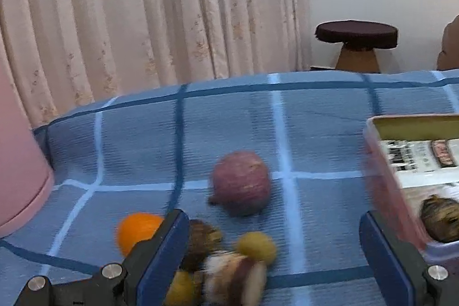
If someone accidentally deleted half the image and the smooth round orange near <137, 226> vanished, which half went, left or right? left
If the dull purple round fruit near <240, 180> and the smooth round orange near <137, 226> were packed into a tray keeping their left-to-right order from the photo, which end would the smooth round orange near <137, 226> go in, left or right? left
